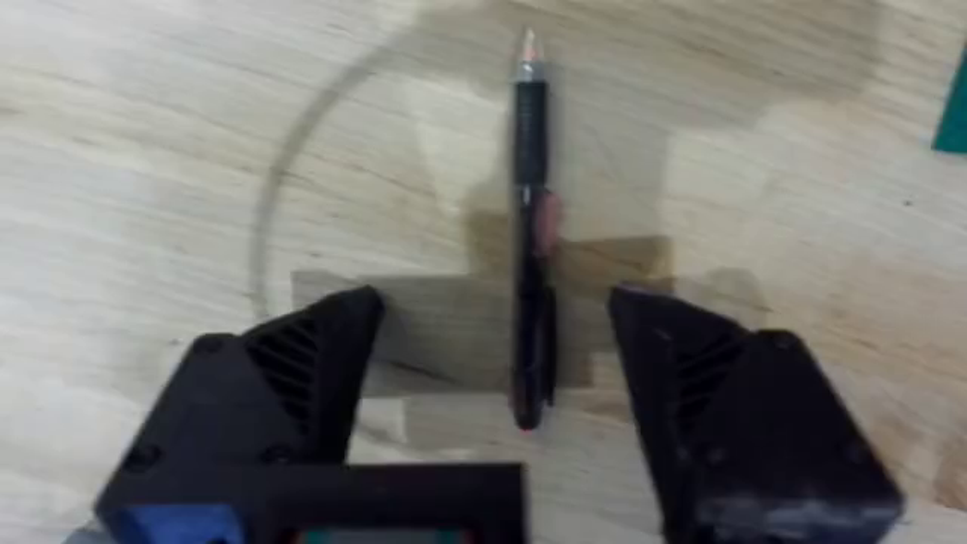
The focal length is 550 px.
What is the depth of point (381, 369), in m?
0.217
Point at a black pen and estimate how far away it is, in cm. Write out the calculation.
Position in the image: (535, 307)
Edge pixels: (533, 428), (535, 37)
Size in pixels = sqrt((535 - 533)^2 + (428 - 37)^2) = 391 px
Real size ≈ 14.1 cm
Distance = focal length * real size / size in pixels = 550 * 14.1 / 391 = 19.8 cm
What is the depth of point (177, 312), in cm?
21.4
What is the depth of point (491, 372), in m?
0.216
